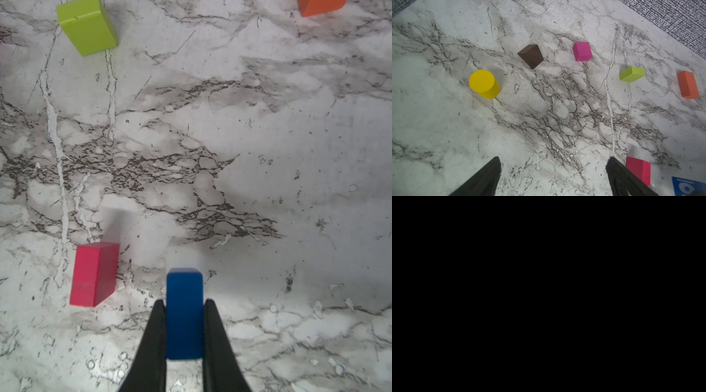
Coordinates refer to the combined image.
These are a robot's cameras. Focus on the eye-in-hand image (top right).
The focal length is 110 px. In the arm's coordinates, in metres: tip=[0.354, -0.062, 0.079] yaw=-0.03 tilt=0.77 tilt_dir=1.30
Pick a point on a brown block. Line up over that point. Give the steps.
Brown block: at (530, 55)
Where the gripper would land: (541, 151)
Offset right in the image ≈ -0.022 m
Offset up in the image ≈ 0.142 m
Image right, in the arm's axes = (cos(yaw), sin(yaw)) = (cos(-0.03), sin(-0.03)) = (1.000, -0.030)
Image up, in the arm's axes = (-sin(yaw), cos(yaw)) = (0.030, 1.000)
Move = offset right × image right + offset up × image up = -0.022 × (1.000, -0.030) + 0.142 × (0.030, 1.000) = (-0.018, 0.143) m
New position = tip + move = (0.354, -0.062) + (-0.018, 0.143) = (0.336, 0.081) m
Distance to move = √((-0.018)² + 0.143²) = 0.144 m
Lined up before the move (within 0.02 m)? 0.144 ≥ 0.02, so no
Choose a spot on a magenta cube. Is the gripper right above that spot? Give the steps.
Magenta cube: at (582, 51)
Where the gripper would land: (541, 151)
Offset right in the image ≈ 0.072 m
Offset up in the image ≈ 0.165 m
Image right, in the arm's axes = (cos(yaw), sin(yaw)) = (cos(-0.03), sin(-0.03)) = (1.000, -0.030)
Image up, in the arm's axes = (-sin(yaw), cos(yaw)) = (0.030, 1.000)
Move = offset right × image right + offset up × image up = 0.072 × (1.000, -0.030) + 0.165 × (0.030, 1.000) = (0.077, 0.163) m
New position = tip + move = (0.354, -0.062) + (0.077, 0.163) = (0.431, 0.101) m
Distance to move = √(0.077² + 0.163²) = 0.180 m
Lined up (within 0.02 m)? 0.180 ≥ 0.02, so no
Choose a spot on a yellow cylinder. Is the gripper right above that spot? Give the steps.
Yellow cylinder: at (484, 83)
Where the gripper would land: (541, 151)
Offset right in the image ≈ -0.081 m
Offset up in the image ≈ 0.083 m
Image right, in the arm's axes = (cos(yaw), sin(yaw)) = (cos(-0.03), sin(-0.03)) = (1.000, -0.030)
Image up, in the arm's axes = (-sin(yaw), cos(yaw)) = (0.030, 1.000)
Move = offset right × image right + offset up × image up = -0.081 × (1.000, -0.030) + 0.083 × (0.030, 1.000) = (-0.079, 0.085) m
New position = tip + move = (0.354, -0.062) + (-0.079, 0.085) = (0.275, 0.023) m
Distance to move = √((-0.079)² + 0.085²) = 0.116 m
Lined up (within 0.02 m)? 0.116 ≥ 0.02, so no
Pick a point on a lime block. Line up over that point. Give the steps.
Lime block: at (631, 73)
Where the gripper would land: (541, 151)
Offset right in the image ≈ 0.163 m
Offset up in the image ≈ 0.124 m
Image right, in the arm's axes = (cos(yaw), sin(yaw)) = (cos(-0.03), sin(-0.03)) = (1.000, -0.030)
Image up, in the arm's axes = (-sin(yaw), cos(yaw)) = (0.030, 1.000)
Move = offset right × image right + offset up × image up = 0.163 × (1.000, -0.030) + 0.124 × (0.030, 1.000) = (0.167, 0.119) m
New position = tip + move = (0.354, -0.062) + (0.167, 0.119) = (0.521, 0.057) m
Distance to move = √(0.167² + 0.119²) = 0.205 m
Lined up before the move (within 0.02 m)? 0.205 ≥ 0.02, so no
